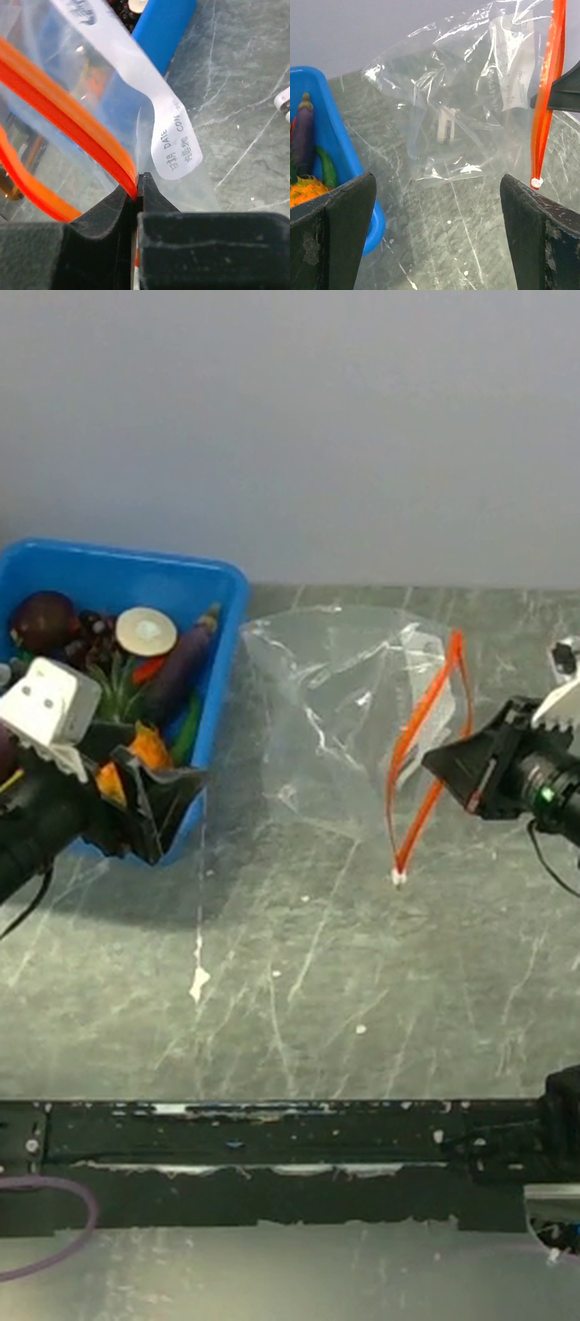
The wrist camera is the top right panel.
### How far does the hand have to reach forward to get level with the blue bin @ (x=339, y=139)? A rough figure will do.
around 8 in

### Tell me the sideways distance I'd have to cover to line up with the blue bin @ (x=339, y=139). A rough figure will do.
left by 7 in

